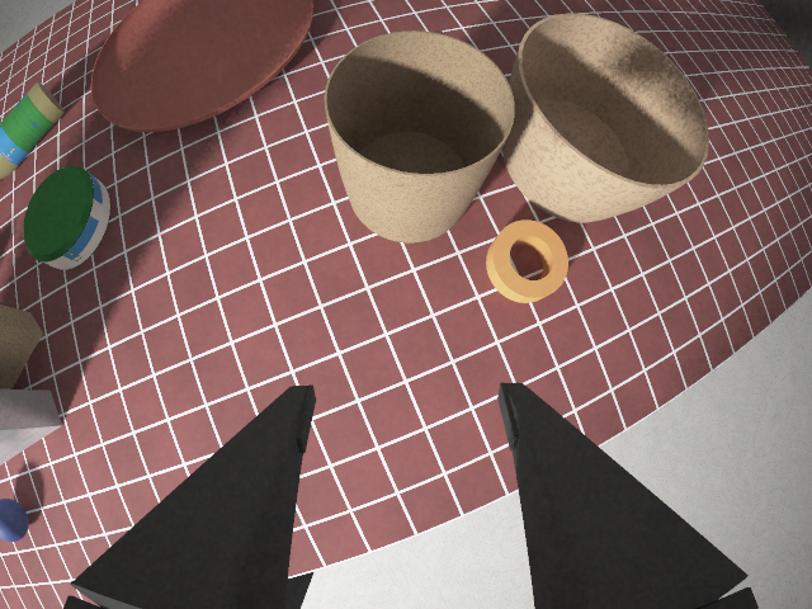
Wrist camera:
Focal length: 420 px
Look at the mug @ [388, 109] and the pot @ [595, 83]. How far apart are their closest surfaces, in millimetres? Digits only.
15
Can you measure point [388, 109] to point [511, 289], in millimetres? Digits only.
152
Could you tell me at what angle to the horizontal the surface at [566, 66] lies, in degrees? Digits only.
81
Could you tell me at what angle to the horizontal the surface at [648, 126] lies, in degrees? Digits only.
80
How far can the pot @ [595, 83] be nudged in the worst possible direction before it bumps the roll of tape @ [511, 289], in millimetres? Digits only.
16
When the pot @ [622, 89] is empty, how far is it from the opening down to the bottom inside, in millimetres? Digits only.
91
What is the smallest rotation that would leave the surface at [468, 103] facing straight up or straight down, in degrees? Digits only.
88
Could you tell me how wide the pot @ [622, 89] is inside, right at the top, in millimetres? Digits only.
140
